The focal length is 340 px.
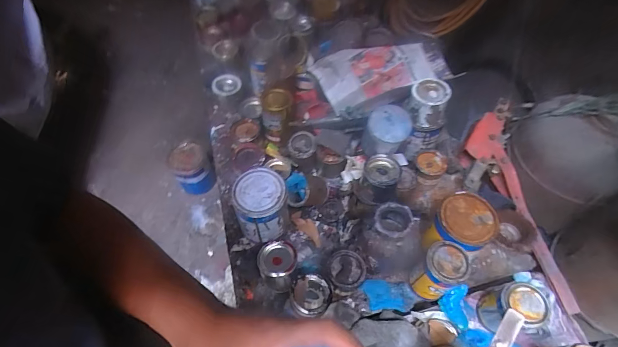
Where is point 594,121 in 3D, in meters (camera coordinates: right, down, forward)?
(0.546, -0.100, 0.647)

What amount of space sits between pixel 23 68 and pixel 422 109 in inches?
56.28

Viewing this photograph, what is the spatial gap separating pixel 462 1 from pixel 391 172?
2.147ft

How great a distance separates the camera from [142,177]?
1.65 meters

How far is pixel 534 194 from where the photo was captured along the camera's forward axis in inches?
29.29

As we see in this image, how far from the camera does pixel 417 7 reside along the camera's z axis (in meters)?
1.04

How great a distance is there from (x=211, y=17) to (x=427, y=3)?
0.66 meters

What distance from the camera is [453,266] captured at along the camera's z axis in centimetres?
54.9

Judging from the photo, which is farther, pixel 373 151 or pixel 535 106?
pixel 535 106

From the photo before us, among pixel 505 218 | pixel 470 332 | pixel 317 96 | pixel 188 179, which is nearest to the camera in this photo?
pixel 470 332

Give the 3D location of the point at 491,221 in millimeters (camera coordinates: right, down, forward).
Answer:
(316, 84, 587)

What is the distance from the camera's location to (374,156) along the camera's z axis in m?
0.66

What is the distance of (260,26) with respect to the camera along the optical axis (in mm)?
866

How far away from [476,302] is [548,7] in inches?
30.70

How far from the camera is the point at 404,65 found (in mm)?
745

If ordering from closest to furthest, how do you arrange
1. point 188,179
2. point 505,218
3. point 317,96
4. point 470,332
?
point 470,332
point 505,218
point 317,96
point 188,179

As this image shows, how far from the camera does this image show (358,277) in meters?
0.61

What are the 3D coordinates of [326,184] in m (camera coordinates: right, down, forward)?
(0.038, 0.024, 0.741)

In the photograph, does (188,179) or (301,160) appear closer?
(301,160)

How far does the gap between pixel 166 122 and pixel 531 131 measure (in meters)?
1.59

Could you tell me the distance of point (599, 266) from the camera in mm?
614

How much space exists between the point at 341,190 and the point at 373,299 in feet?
0.81

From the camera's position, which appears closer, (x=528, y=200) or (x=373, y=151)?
(x=373, y=151)
